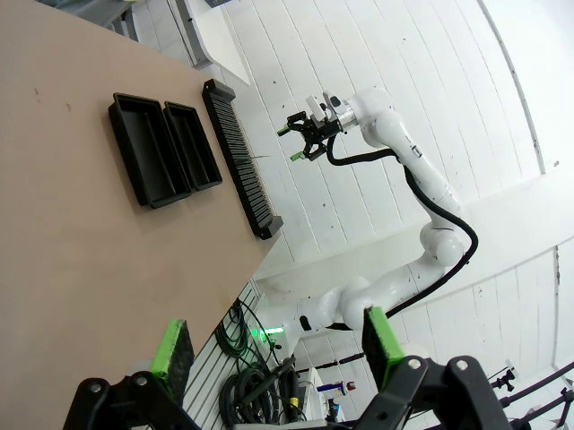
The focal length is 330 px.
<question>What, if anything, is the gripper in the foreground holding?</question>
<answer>Nothing; it is empty.</answer>
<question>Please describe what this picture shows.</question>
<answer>The picture shows a tilted view of a tan tabletop holding black trays and a black ribbed rack, with a white robotic arm and coiled cables beyond it and the green-tipped fingers of a gripper in the foreground.</answer>
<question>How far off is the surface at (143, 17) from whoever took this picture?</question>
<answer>7ft</answer>
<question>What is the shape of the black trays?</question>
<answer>They are rectangular.</answer>
